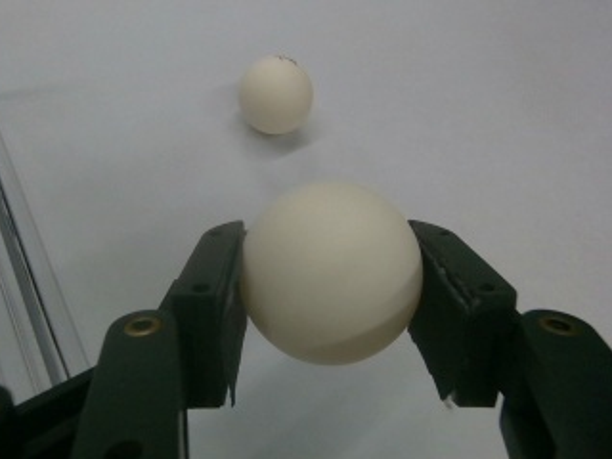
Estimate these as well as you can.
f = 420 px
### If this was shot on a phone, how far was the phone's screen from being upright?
56°

